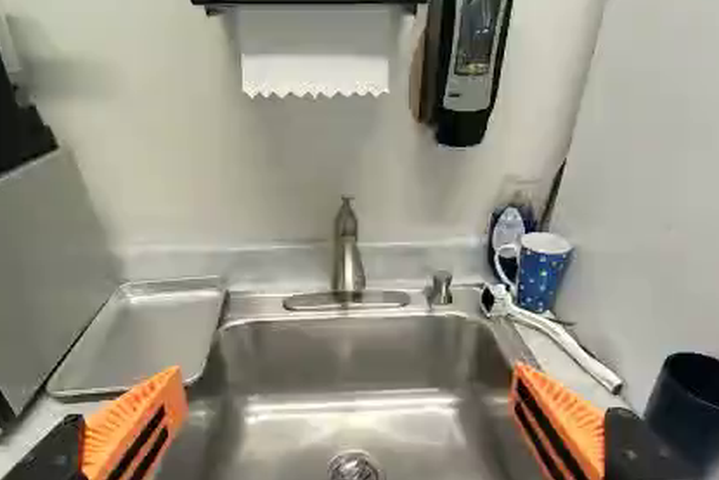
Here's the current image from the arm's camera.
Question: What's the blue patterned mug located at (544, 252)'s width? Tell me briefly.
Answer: The width across the blue patterned mug located at (544, 252) works out to 0.077 m.

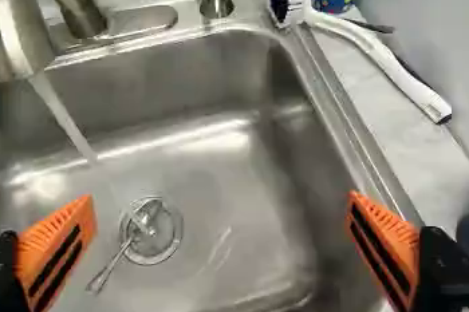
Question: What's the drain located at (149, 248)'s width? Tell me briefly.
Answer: The width across the drain located at (149, 248) works out to 0.106 m.

